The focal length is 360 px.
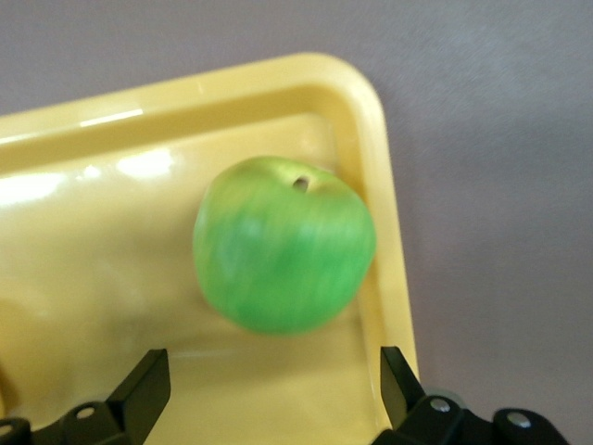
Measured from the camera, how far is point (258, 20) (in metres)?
0.190

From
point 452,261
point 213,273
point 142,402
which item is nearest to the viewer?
point 142,402

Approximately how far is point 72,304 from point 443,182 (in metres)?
0.234

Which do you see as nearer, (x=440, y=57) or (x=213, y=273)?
(x=213, y=273)

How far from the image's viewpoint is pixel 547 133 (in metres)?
0.195

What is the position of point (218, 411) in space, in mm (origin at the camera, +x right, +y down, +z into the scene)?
(-52, 121, 231)

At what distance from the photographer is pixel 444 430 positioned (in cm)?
9.4

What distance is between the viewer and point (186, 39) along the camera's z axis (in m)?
0.193

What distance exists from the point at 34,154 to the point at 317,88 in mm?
153

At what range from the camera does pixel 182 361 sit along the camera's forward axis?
0.225 m

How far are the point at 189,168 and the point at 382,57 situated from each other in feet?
0.397

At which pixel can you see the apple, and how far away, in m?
[282, 243], 0.136 m

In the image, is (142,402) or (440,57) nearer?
(142,402)

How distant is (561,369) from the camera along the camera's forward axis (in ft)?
0.724

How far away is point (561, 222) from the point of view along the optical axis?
0.204 m

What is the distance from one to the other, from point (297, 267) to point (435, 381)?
148 millimetres

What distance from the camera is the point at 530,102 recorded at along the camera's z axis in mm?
192

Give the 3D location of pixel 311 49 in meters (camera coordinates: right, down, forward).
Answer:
(0.007, -0.093, 0.191)
